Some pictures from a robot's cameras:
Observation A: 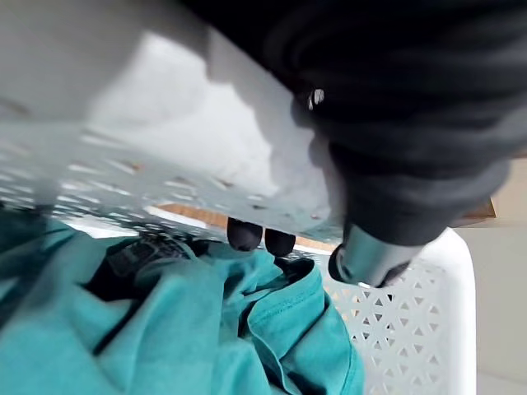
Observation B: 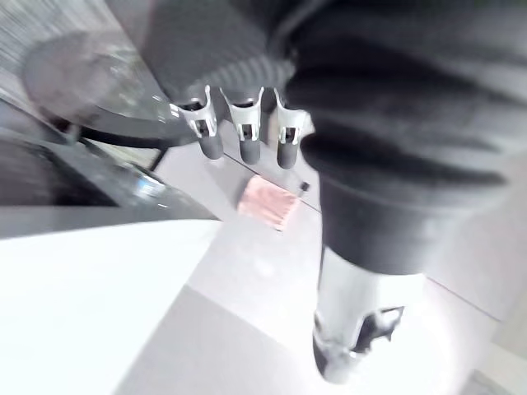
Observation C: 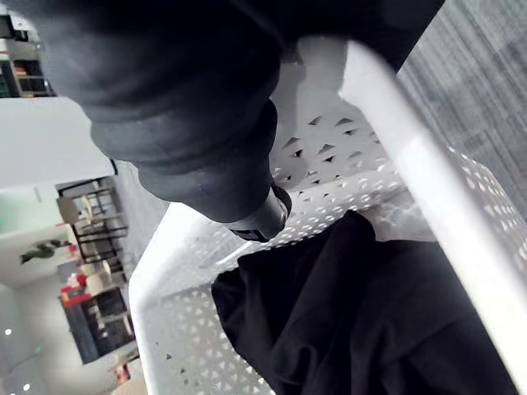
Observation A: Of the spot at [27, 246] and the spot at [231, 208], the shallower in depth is the spot at [231, 208].
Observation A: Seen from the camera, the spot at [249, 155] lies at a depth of 0.061 m.
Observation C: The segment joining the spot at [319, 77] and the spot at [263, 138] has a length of 0.029 m.
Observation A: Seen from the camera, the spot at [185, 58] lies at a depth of 0.045 m.
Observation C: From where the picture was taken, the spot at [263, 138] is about 0.064 m away.
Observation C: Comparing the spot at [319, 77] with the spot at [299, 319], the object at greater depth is the spot at [299, 319].
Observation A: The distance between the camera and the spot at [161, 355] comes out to 0.100 m.
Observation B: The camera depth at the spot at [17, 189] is 0.082 m.
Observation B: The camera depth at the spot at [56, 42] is 0.190 m.
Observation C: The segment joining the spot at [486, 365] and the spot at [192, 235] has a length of 0.157 m.
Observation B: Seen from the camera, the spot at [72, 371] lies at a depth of 0.168 m.
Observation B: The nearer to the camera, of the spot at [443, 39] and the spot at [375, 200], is the spot at [443, 39].
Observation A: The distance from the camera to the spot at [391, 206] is 0.062 m.
